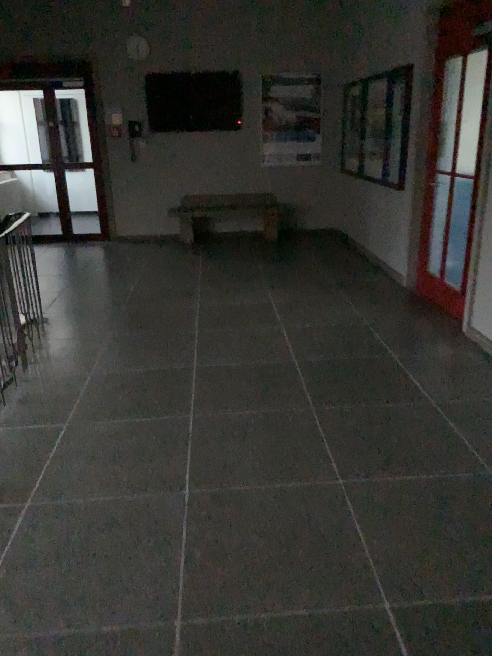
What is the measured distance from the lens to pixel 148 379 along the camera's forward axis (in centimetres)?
349

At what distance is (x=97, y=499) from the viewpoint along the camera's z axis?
237 centimetres

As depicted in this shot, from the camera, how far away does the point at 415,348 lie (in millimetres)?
3812

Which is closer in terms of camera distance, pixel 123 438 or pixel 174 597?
pixel 174 597

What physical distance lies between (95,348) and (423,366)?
231 cm

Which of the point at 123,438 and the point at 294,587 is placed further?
the point at 123,438

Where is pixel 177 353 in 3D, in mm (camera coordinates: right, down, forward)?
(-484, 233, 3865)

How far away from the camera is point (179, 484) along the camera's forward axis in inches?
96.3

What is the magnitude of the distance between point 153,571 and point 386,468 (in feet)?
3.75

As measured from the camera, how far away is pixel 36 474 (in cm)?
257

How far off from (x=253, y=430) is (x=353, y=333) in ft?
5.04

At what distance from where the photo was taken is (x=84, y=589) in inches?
74.7

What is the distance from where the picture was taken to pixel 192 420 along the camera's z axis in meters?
2.99

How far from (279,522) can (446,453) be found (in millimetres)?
944

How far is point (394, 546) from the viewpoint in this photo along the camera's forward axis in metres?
2.04

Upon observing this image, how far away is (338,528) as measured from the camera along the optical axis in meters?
2.14

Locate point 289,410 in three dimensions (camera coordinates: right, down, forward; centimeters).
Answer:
(25, 50, 305)

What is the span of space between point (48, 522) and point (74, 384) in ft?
4.34

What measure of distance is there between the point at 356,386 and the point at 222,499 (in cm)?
127

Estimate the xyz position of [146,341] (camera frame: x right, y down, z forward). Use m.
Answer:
(-0.75, 0.15, 4.11)

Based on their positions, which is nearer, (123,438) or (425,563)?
(425,563)
